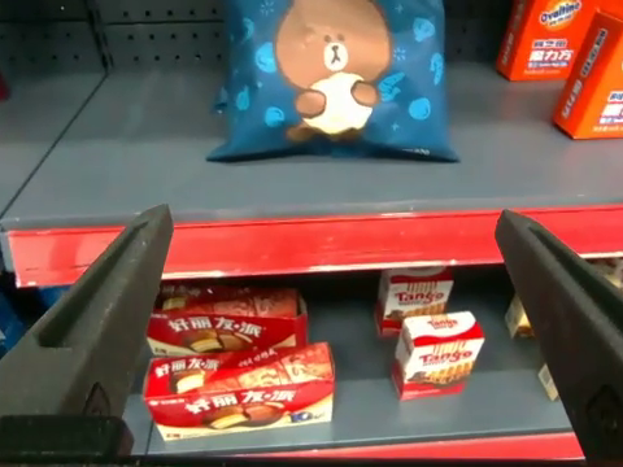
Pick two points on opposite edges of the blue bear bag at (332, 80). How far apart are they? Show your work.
True size ≈ 17.4 cm
Endpoints: (227, 80), (444, 80)
Size in the image = 444 - 227 = 217 px
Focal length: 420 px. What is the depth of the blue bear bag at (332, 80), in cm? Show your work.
Depth = focal length · true size / size in the image = 420 · 17.4 / 217 = 33.7 cm
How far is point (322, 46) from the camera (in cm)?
30.3
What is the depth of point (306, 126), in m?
0.32
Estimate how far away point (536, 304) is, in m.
0.10
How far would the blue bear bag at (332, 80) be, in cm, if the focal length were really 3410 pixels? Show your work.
Depth = focal length · true size / size in the image = 3410 · 17.4 / 217 = 273.4 cm
